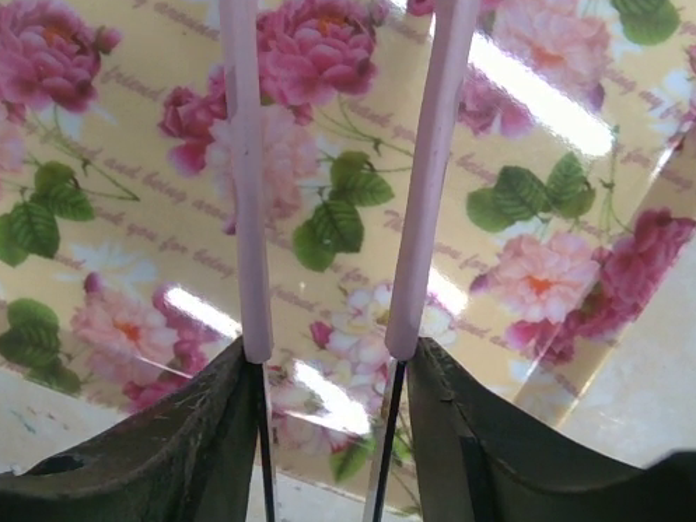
> Camera-wise, the floral tray seen at (601, 107) or pixel (32, 496), which is closer?
Looking at the floral tray seen at (601, 107) and pixel (32, 496), the camera sits closer to pixel (32, 496).
> Depth to pixel (591, 52), please. A rough figure will do.
The range from the camera to pixel (591, 52) is 16 centimetres.
> distance from the floral tray seen at (601, 107) to pixel (32, 496)? A rough figure will do.
From the floral tray seen at (601, 107) to pixel (32, 496) it is 16 centimetres.
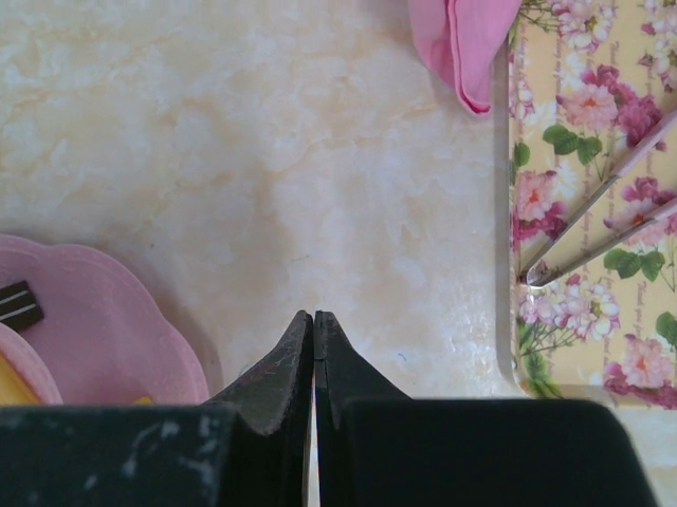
> Depth to the brown snack seen at (5, 303), please. A rough figure will do.
The range from the camera to the brown snack seen at (5, 303) is 30 centimetres.
> distance from the floral mat seen at (642, 211) to the brown snack seen at (5, 303)? A rough figure will do.
From the floral mat seen at (642, 211) to the brown snack seen at (5, 303) it is 42 centimetres.
